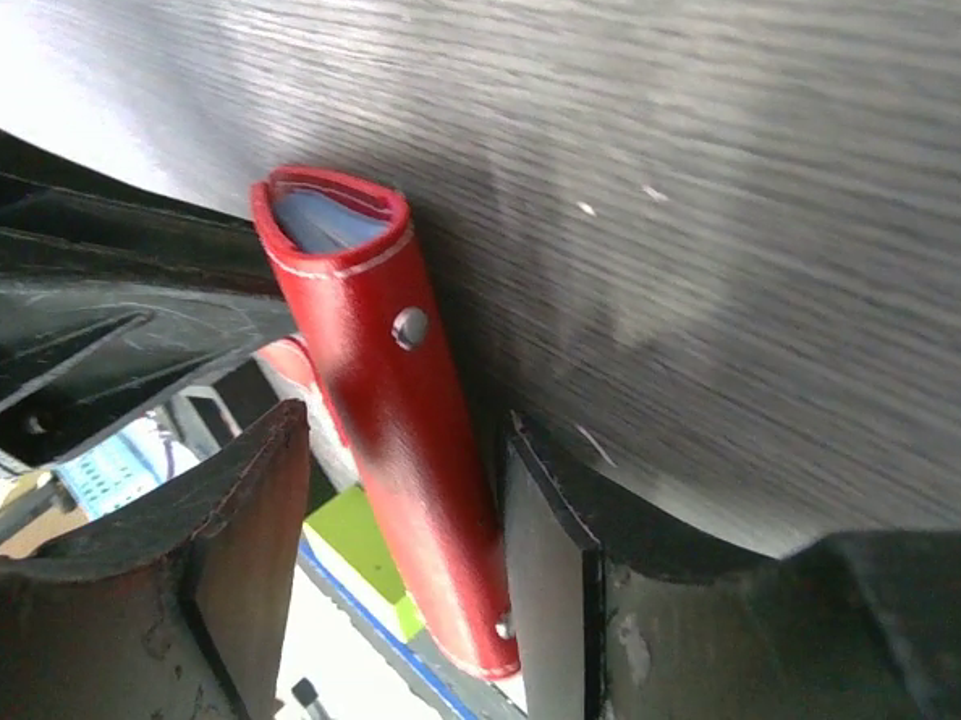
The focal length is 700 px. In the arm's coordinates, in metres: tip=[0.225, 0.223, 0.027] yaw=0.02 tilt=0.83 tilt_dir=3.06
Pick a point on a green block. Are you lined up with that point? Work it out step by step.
Green block: at (348, 546)
Spot straight below the gripper: (402, 413)
Gap right in the picture ≈ -0.031 m
Gap up in the picture ≈ -0.106 m
Picture right, in the arm's axes = (cos(yaw), sin(yaw)) = (cos(0.02), sin(0.02)) = (1.000, 0.020)
Picture up, in the arm's axes = (-sin(yaw), cos(yaw)) = (-0.020, 1.000)
Move = gap right × picture right + gap up × picture up = -0.031 × (1.000, 0.020) + (-0.106) × (-0.020, 1.000) = (-0.029, -0.107) m
Goal = tip + move = (0.225, 0.223) + (-0.029, -0.107) = (0.196, 0.116) m
Length of the move = √((-0.029)² + (-0.107)²) = 0.111 m
Lined up (within 0.02 m)? 0.111 ≥ 0.02, so no
